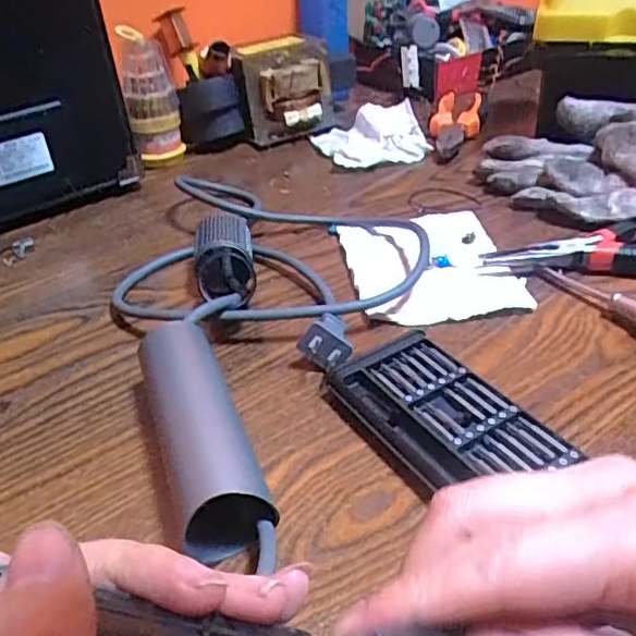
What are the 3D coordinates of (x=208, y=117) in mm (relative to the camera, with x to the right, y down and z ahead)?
(-100, -184, 590)

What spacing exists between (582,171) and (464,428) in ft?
0.937

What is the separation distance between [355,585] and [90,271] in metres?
0.302

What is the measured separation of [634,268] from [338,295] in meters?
0.190

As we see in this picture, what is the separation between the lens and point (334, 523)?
0.912 feet

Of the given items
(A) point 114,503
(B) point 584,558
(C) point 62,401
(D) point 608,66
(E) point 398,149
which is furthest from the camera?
(E) point 398,149

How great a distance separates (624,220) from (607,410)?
0.586ft

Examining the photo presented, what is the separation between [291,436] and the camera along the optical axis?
0.321m

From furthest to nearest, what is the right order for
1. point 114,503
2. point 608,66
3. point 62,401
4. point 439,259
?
1. point 608,66
2. point 439,259
3. point 62,401
4. point 114,503

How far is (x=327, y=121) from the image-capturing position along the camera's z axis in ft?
2.061

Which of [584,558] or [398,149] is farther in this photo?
[398,149]

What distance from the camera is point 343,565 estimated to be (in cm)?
26.2

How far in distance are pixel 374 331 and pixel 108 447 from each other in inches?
6.53

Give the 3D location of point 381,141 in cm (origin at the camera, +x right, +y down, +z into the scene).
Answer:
(5.9, -16.4, 59.5)

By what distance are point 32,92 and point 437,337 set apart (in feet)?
1.129

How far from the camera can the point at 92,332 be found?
399mm

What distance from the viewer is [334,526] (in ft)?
0.908

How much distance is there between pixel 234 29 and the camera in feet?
3.804

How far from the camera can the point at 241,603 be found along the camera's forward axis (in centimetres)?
13.4

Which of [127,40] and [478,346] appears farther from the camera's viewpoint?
[127,40]

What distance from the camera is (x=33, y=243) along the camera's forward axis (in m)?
0.484

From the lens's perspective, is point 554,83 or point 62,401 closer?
point 62,401

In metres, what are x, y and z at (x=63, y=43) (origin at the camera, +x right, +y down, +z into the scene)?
(-0.184, -0.199, 0.465)
